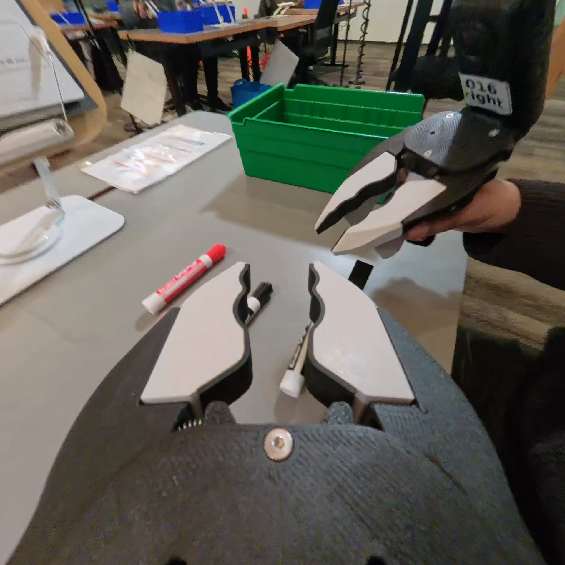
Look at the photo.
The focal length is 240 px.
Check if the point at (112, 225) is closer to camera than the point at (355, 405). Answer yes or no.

no

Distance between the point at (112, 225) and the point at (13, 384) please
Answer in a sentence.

Going straight from the point at (112, 225) to the point at (13, 384) covers 0.236 m.

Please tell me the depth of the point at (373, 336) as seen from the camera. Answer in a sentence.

The distance from the camera to the point at (373, 336) comes out to 0.081 m.

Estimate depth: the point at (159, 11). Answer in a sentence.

The z-distance from the camera to the point at (159, 11) is 1.833 m.

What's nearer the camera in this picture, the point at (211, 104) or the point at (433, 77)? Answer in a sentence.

Of the point at (211, 104) and the point at (433, 77), the shallower in depth is the point at (433, 77).

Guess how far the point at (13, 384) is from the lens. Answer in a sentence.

In camera coordinates, the point at (13, 384) has a depth of 0.225 m.

